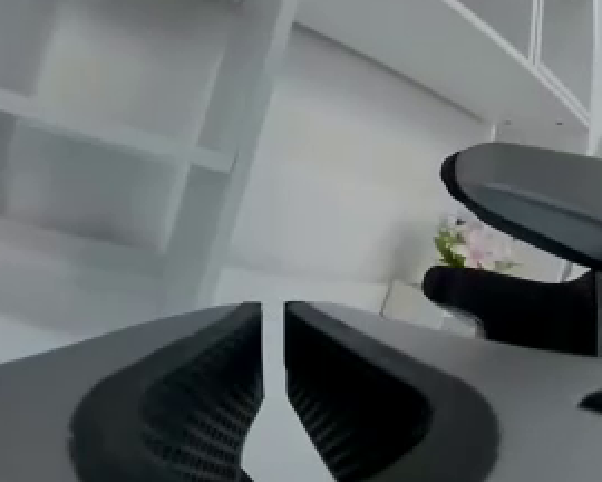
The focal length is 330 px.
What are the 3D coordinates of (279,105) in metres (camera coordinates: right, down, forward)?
(-0.034, -0.222, 0.525)

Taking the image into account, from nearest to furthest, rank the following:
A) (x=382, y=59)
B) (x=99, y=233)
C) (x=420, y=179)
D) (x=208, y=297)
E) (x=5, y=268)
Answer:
(x=208, y=297) < (x=5, y=268) < (x=99, y=233) < (x=382, y=59) < (x=420, y=179)

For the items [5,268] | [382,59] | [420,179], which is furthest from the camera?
[420,179]

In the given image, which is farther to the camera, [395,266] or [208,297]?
[395,266]

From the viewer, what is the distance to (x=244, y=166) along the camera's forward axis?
272 mm

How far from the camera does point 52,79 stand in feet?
1.192

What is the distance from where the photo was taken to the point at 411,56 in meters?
0.496

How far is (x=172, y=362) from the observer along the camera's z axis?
76mm

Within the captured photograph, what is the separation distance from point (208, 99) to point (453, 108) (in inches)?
21.92

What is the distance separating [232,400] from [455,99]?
0.735 metres

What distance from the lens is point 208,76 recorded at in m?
0.450

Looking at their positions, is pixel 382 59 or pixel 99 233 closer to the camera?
pixel 99 233

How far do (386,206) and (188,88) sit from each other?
0.448m

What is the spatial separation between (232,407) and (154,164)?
0.442m

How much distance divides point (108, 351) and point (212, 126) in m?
0.359

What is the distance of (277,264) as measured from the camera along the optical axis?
611mm

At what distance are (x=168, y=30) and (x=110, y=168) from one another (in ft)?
0.743

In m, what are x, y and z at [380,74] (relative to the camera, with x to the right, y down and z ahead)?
(0.161, -0.313, 0.589)

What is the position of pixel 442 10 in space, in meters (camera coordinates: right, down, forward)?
(0.182, -0.268, 0.330)

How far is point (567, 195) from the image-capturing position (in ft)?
0.311

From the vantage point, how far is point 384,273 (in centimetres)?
73.5

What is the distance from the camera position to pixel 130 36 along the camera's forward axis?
0.383 m

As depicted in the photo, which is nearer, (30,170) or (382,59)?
(30,170)
